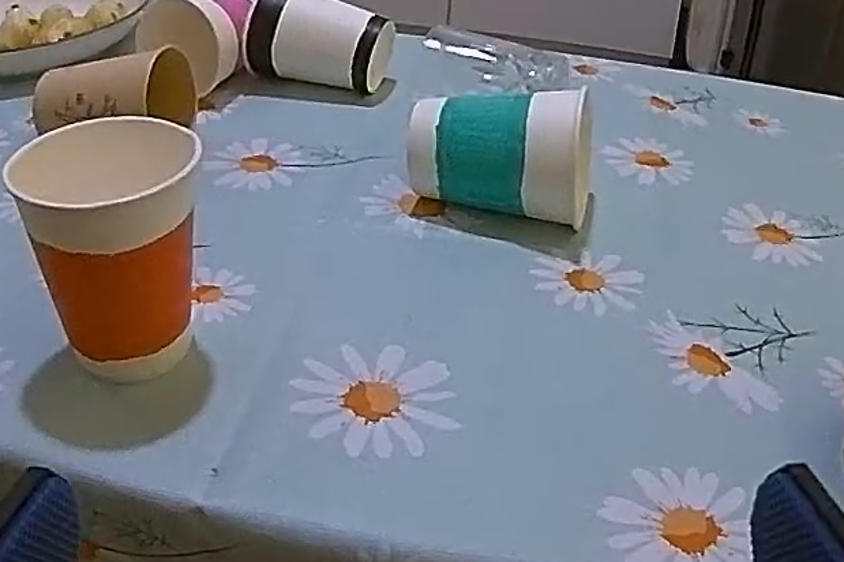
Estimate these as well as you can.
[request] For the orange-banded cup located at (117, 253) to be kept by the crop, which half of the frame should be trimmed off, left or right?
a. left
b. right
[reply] b.
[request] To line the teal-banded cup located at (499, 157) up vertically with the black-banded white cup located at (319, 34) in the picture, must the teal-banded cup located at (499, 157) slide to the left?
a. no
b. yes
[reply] b.
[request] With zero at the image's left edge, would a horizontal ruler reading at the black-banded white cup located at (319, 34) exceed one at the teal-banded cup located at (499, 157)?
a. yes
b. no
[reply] b.
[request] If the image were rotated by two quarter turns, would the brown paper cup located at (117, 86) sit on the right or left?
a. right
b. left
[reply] a.
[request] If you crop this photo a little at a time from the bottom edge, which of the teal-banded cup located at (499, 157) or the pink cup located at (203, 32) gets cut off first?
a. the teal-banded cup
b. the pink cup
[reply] a.
